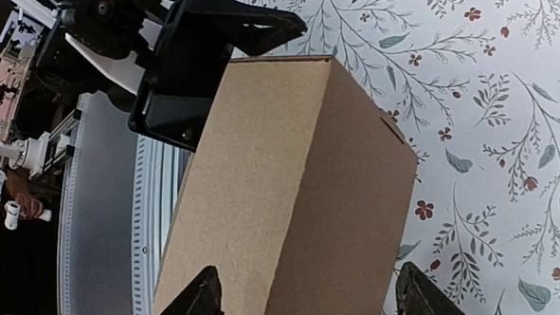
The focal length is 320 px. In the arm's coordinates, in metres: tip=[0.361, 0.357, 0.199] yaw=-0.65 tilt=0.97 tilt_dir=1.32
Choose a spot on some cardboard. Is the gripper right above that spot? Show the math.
Cardboard: pixel (296, 194)
Where the gripper would land: (421, 257)
Error right in the picture ≈ -0.009 m
Error up in the picture ≈ 0.031 m
Picture right, in the arm's axes = (cos(yaw), sin(yaw)) = (cos(-0.65), sin(-0.65)) = (0.796, -0.605)
Picture up, in the arm's axes = (-sin(yaw), cos(yaw)) = (0.605, 0.796)
Move = error right × picture right + error up × picture up = -0.009 × (0.796, -0.605) + 0.031 × (0.605, 0.796) = (0.012, 0.030) m
New position = tip + move = (0.361, 0.357) + (0.012, 0.030) = (0.373, 0.387) m
Length of the move = √(0.012² + 0.030²) = 0.032 m
Lined up (within 0.02 m)? 0.032 ≥ 0.02, so no
